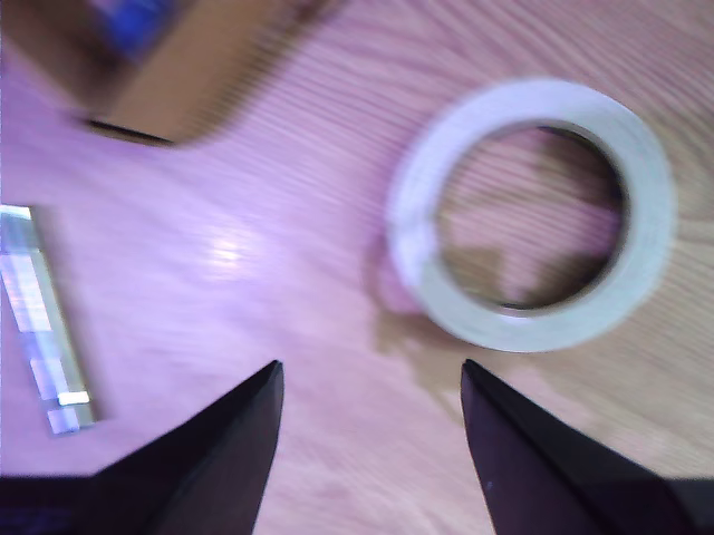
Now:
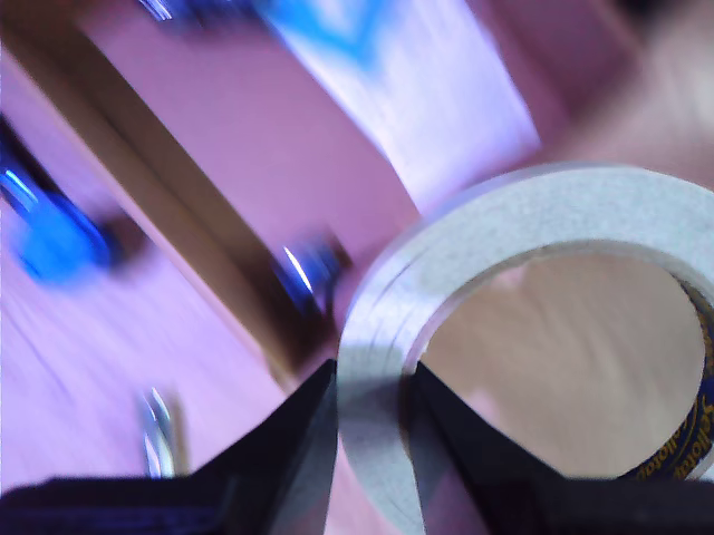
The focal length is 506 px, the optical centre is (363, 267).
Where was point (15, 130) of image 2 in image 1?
out of view
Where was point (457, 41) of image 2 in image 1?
out of view
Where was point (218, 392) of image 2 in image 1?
[91, 204]
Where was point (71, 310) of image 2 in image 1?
out of view
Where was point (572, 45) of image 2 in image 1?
out of view
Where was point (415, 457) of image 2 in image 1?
on the gripper
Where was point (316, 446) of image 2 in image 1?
on the gripper
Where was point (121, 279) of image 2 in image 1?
out of view
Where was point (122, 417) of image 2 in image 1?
out of view
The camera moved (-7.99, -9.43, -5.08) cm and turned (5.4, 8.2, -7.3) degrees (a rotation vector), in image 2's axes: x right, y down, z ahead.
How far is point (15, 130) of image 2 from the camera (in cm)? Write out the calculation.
In image 1: out of view, so can't triangulate
Depth: about 26.5 cm
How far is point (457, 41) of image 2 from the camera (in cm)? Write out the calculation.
In image 1: out of view, so can't triangulate
Depth: about 27.6 cm
